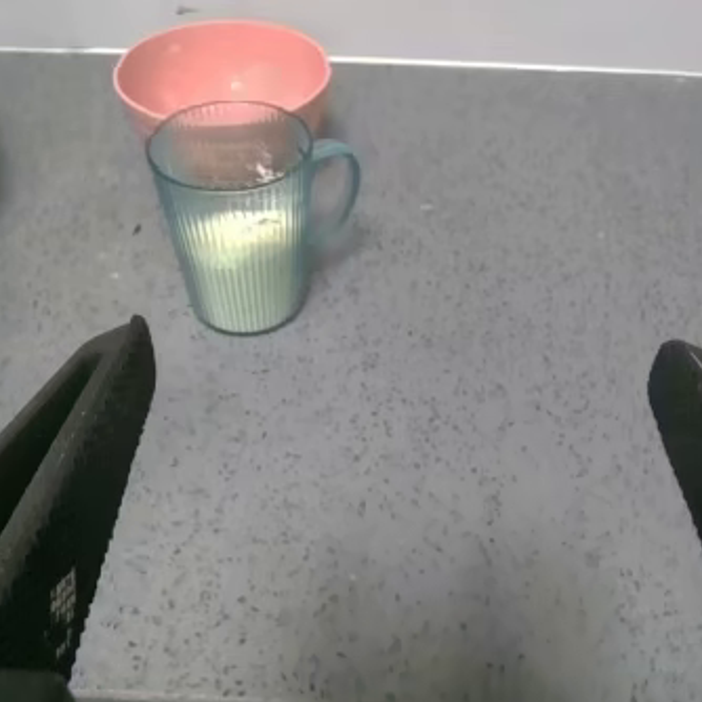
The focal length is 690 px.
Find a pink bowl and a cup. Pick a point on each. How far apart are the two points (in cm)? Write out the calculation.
Pink bowl: pixel (207, 62), depth ≈ 52.1 cm
Cup: pixel (238, 158), depth ≈ 38.8 cm
Difference across the image ≈ 12.7 cm
Depth difference = 52.1 − 38.8 = 13.3 cm
Total distance = √(difference across the image² + depth difference²) = √(12.7² + 13.3²) = 18.4 cm
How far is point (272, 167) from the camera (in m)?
0.394
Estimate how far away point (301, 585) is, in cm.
31.5
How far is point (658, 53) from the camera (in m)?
0.621
